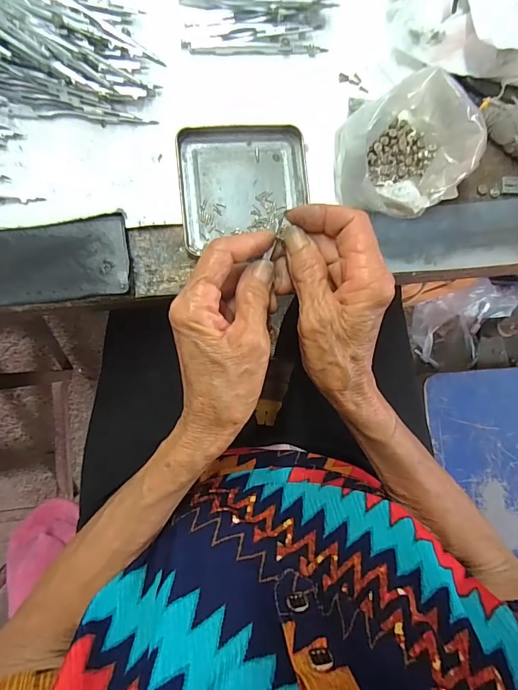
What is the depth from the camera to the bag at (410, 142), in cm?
29.9
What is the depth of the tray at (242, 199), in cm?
31.0
